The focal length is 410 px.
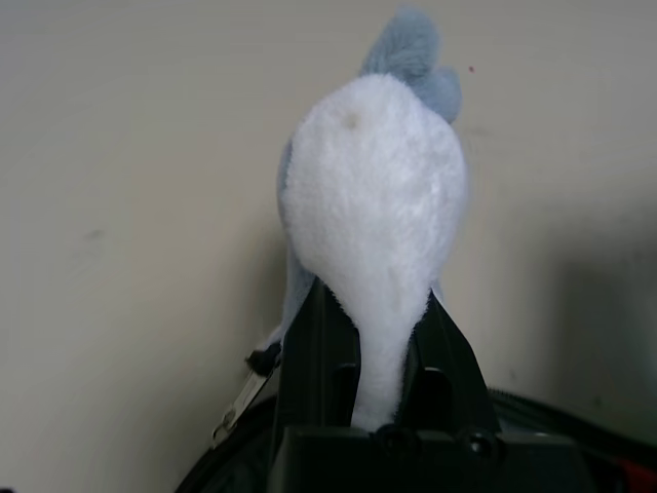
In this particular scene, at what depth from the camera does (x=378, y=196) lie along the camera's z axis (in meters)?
0.09

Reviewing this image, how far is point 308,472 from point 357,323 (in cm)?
4.3

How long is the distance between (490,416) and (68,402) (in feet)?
0.52

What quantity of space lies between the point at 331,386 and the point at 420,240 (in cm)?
3.9

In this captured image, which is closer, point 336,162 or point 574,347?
point 336,162

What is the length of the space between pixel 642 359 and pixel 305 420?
0.625ft

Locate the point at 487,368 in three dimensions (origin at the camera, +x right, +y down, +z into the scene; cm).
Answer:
(7.1, 5.3, 18.0)

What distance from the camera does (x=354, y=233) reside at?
0.313 ft

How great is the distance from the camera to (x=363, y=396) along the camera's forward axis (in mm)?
94

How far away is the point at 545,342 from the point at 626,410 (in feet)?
0.13

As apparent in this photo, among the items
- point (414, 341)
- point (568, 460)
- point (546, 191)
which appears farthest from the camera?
point (546, 191)

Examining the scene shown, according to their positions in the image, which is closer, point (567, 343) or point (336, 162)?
point (336, 162)

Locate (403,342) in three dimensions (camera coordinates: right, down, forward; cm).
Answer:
(1.7, 2.2, 9.3)

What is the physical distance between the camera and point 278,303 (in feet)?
0.61

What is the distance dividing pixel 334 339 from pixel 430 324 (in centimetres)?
2.4

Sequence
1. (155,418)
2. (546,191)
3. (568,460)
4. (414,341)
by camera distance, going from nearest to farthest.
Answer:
1. (568,460)
2. (414,341)
3. (155,418)
4. (546,191)

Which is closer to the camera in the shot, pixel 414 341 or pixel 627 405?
pixel 414 341

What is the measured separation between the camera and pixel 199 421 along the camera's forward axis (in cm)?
15.6

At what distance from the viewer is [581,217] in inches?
9.21

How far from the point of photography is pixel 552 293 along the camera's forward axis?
0.674ft

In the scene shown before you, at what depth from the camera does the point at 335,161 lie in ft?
0.32

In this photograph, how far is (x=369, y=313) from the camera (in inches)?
3.71

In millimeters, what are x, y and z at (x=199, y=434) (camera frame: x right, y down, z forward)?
(-49, 71, 154)
